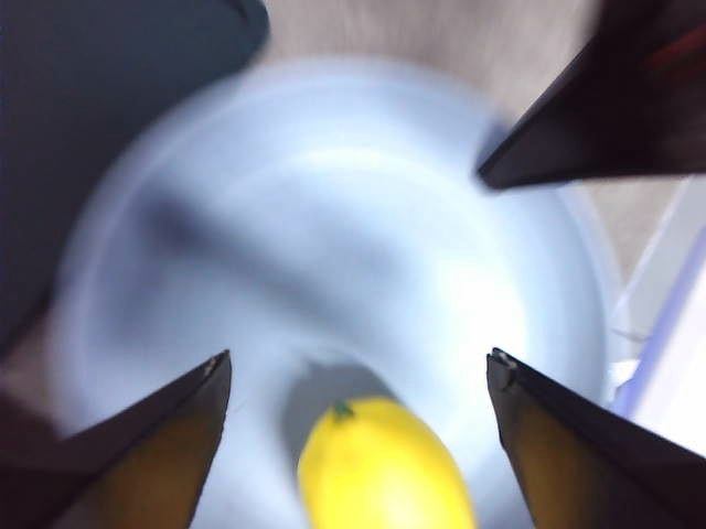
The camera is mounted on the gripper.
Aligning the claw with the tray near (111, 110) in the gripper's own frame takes 14.6 centimetres left and 5.3 centimetres up.
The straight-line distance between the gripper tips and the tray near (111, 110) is 25.5 centimetres.
